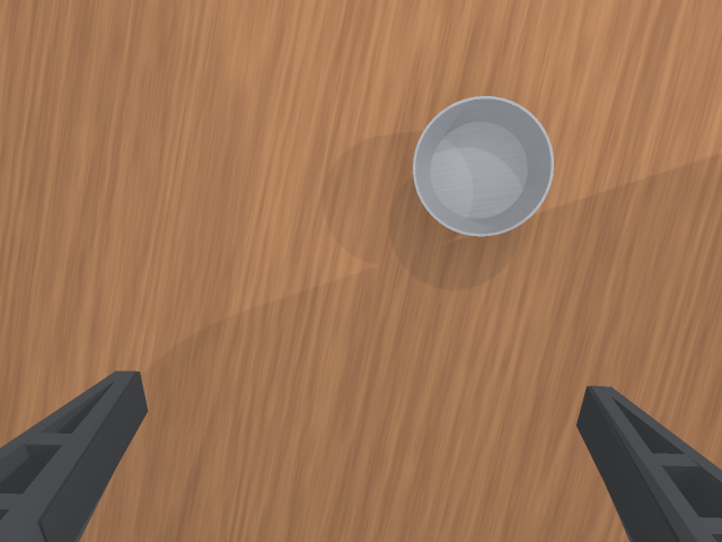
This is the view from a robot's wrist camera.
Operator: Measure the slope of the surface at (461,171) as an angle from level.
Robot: 0°
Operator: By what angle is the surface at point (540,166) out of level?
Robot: 65°
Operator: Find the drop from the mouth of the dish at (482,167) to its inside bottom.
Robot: 15 mm
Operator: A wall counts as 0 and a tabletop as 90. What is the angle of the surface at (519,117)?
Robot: 24°
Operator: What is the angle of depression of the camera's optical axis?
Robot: 82°
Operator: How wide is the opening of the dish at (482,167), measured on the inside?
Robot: 58 mm
